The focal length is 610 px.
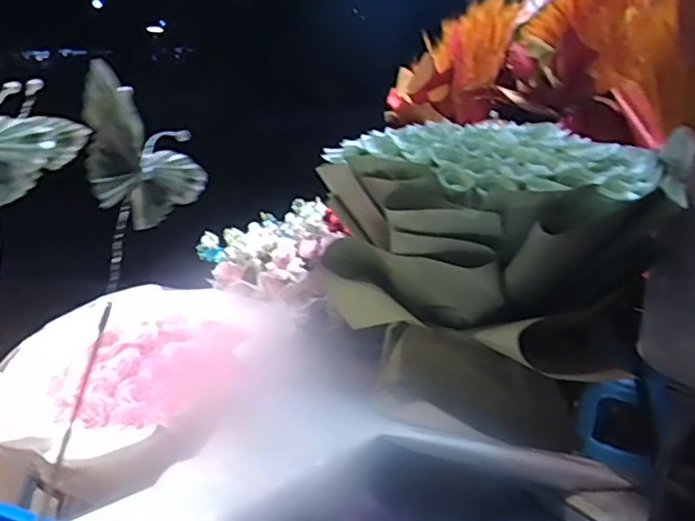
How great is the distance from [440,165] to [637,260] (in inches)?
11.26

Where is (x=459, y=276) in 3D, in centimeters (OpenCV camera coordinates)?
(13.2, 1.8, 72.3)

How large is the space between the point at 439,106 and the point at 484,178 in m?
1.110

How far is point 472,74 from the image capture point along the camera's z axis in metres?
1.841

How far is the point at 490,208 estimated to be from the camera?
678mm

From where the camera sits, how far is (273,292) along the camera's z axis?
1.518m

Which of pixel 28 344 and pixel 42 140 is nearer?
pixel 42 140

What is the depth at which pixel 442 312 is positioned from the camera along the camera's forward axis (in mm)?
809

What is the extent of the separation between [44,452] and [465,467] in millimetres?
535

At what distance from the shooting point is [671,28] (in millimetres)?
767

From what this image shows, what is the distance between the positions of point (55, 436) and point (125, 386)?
0.410ft

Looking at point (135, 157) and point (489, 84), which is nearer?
point (135, 157)

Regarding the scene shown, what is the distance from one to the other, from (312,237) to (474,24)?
30.82 inches

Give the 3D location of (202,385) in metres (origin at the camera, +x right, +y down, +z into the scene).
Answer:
(-0.217, 0.187, 0.914)

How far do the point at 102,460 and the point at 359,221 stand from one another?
46.4 centimetres

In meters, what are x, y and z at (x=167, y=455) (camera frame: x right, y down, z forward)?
(-0.240, 0.260, 0.812)

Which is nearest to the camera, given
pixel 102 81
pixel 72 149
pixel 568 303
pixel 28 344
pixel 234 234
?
pixel 102 81

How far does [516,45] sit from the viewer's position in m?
1.606

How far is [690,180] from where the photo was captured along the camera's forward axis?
2.543 ft

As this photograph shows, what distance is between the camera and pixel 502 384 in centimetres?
85.5

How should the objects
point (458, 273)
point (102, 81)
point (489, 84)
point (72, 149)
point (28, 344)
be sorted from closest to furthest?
1. point (102, 81)
2. point (72, 149)
3. point (458, 273)
4. point (28, 344)
5. point (489, 84)

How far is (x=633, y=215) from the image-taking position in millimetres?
697

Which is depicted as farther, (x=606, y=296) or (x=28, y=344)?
(x=28, y=344)
